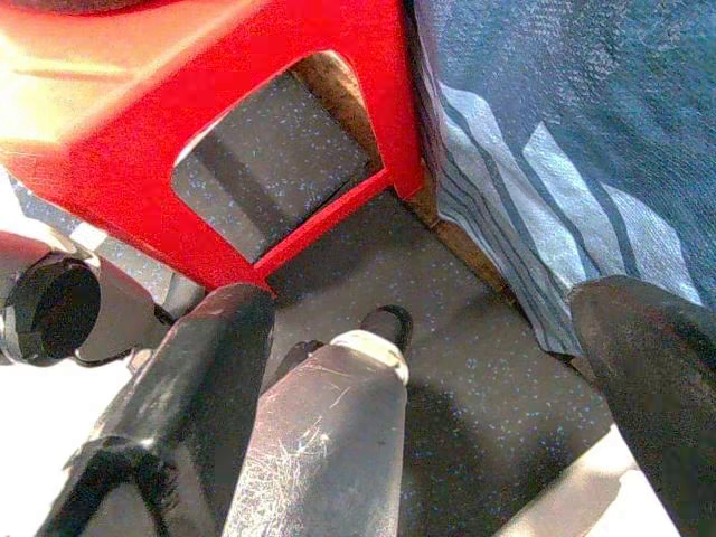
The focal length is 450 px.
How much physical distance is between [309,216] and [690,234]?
0.497 metres

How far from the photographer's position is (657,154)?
20.6cm

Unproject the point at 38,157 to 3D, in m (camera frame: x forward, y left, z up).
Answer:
(0.256, 0.181, 0.061)

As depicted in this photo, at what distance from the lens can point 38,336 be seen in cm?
32.6

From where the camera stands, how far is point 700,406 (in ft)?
0.210

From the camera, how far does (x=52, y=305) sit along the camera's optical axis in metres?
0.334

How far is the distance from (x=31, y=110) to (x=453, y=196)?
363mm

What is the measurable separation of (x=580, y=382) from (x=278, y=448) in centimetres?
55.9

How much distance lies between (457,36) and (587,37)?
96mm

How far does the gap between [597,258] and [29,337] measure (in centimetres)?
40.1

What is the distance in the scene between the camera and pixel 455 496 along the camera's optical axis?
599 mm

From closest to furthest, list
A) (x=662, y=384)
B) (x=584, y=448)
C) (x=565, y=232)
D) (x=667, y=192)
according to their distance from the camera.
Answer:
(x=662, y=384) < (x=667, y=192) < (x=565, y=232) < (x=584, y=448)

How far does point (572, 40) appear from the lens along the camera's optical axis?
0.660 ft

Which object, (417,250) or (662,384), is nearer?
(662,384)

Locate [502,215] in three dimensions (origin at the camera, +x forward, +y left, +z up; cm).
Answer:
(38.6, -12.4, 4.2)

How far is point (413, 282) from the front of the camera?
0.627 m

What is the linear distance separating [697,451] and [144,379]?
0.264 feet

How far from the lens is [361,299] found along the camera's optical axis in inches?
25.01

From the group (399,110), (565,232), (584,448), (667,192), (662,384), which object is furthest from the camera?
(584,448)

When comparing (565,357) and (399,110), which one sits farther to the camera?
(565,357)

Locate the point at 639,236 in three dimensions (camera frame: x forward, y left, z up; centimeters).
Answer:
(25.6, -16.0, 1.6)

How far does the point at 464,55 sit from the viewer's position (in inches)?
10.95

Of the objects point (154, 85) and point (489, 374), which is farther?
point (489, 374)
